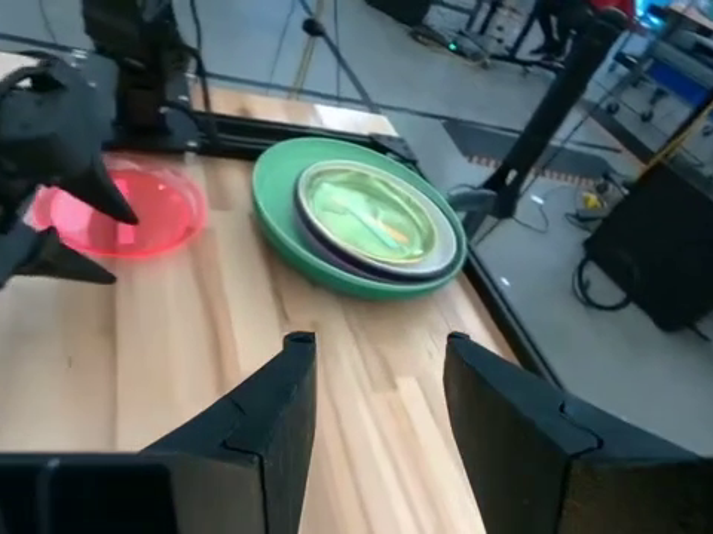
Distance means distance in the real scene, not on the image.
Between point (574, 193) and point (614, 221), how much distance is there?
0.769m

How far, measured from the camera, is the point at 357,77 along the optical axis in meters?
3.264

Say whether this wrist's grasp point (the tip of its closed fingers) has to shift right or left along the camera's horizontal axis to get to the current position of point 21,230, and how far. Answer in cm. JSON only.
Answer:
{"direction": "left", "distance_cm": 21.0}

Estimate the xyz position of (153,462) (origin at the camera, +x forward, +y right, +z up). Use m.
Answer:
(0.034, -0.015, -0.014)

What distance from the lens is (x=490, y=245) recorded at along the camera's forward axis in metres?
2.329

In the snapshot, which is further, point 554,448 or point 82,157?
point 82,157

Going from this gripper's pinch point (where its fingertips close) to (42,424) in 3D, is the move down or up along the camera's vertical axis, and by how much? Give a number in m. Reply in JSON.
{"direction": "down", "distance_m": 0.085}

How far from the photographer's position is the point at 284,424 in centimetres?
6.8

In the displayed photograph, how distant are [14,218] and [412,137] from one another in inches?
109.26

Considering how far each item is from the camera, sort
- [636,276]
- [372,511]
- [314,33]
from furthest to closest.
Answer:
[636,276] > [314,33] > [372,511]

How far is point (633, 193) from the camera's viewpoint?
231.8 centimetres

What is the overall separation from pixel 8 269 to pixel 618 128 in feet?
16.083

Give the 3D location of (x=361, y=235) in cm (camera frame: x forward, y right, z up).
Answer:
(50.4, 0.5, 3.3)

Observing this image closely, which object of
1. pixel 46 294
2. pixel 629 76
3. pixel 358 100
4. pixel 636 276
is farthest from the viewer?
pixel 629 76

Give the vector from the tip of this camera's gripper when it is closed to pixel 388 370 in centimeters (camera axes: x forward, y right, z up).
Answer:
(33.6, 2.2, -7.6)

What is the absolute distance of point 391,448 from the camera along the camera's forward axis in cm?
38.8

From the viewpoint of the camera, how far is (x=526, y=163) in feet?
7.968

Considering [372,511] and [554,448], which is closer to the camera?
[554,448]

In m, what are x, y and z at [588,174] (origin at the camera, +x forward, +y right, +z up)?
(3.451, 1.644, 0.656)

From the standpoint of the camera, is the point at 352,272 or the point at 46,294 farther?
the point at 352,272

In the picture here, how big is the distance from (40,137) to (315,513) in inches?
11.50

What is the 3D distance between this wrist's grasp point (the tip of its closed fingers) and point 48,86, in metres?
0.280

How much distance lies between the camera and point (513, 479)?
7.5 cm

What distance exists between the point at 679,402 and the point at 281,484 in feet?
7.760

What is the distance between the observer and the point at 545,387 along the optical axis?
0.080 m

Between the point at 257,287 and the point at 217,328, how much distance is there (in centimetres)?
6.4

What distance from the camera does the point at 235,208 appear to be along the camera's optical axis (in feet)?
1.735
